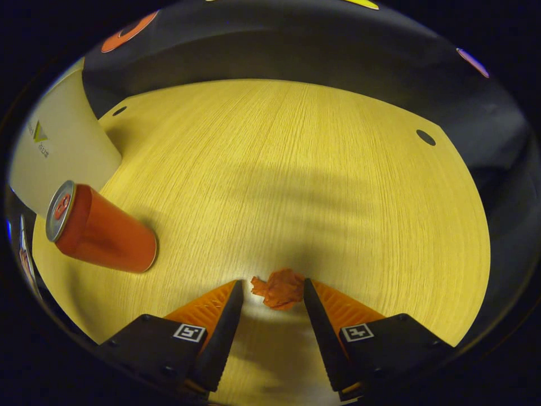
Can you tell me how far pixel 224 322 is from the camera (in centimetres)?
7.9

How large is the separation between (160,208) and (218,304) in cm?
13.8

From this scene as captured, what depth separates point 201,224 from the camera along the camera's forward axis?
0.559 feet

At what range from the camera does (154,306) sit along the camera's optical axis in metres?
0.127

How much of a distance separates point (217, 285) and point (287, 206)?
11.0cm

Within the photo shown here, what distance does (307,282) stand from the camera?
0.434ft

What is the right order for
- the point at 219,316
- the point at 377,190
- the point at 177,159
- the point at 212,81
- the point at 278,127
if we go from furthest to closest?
the point at 212,81
the point at 278,127
the point at 177,159
the point at 377,190
the point at 219,316

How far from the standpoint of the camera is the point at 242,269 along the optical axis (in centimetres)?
15.1

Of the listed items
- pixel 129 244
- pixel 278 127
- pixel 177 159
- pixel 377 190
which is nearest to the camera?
pixel 129 244

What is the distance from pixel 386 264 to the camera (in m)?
0.150

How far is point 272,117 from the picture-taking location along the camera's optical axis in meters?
0.248

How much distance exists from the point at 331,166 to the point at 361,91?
30.8cm

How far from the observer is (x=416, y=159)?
0.220 m

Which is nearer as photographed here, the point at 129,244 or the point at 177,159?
the point at 129,244

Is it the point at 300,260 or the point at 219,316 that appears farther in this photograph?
the point at 300,260

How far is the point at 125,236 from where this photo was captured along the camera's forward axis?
10.8cm

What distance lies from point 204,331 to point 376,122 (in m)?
0.384

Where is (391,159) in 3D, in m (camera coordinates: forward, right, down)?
(0.216, 0.179, -0.075)

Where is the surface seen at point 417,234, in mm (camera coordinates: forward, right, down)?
(163, 181, 43)

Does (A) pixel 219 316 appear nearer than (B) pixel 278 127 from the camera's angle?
Yes

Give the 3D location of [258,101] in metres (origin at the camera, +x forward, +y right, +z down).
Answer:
(0.273, -0.023, -0.205)

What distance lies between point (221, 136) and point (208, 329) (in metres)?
0.242

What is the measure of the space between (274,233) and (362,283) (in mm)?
106
